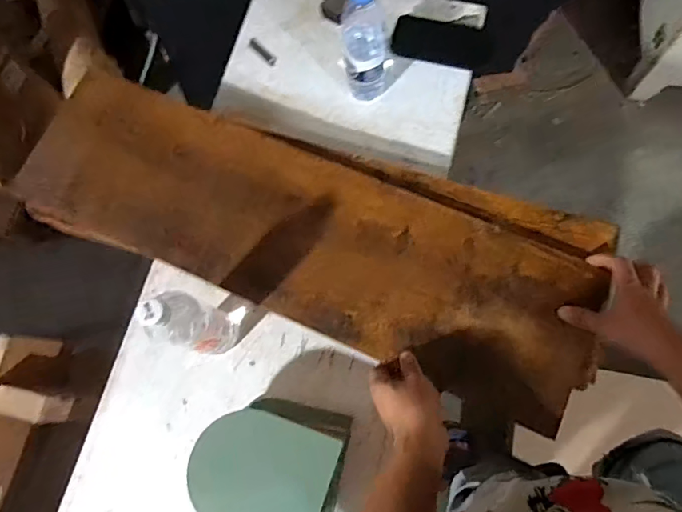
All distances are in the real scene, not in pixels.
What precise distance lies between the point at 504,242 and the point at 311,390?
34.6 cm

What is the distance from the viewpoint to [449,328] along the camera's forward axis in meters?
0.644

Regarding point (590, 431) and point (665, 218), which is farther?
point (665, 218)

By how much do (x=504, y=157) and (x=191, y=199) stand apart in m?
1.268

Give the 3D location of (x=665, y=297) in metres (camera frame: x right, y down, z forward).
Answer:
(0.410, 0.052, 0.593)

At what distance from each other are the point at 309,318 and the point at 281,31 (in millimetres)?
543

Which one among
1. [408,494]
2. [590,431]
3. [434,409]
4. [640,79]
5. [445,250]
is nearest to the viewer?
[408,494]

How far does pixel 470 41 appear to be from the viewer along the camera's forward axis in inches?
32.77

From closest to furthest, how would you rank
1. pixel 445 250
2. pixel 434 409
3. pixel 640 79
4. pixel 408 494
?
pixel 408 494 < pixel 434 409 < pixel 445 250 < pixel 640 79

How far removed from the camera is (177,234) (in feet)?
2.322

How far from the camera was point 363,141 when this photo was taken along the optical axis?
0.790 m

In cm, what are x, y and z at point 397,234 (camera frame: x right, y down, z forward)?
(8.0, -3.1, 67.2)

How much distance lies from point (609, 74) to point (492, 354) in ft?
4.378

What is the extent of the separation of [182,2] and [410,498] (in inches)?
61.67

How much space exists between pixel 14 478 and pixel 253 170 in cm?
62.2

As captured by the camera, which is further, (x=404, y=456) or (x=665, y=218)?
(x=665, y=218)

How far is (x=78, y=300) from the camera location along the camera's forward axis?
1.765 m

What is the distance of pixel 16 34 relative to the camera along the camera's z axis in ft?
4.639

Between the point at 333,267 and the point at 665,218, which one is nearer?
the point at 333,267

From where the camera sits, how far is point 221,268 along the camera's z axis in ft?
2.272

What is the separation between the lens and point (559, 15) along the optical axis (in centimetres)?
148.3

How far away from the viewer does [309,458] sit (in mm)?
583

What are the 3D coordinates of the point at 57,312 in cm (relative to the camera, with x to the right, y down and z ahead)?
(-99.4, 19.7, 171.9)
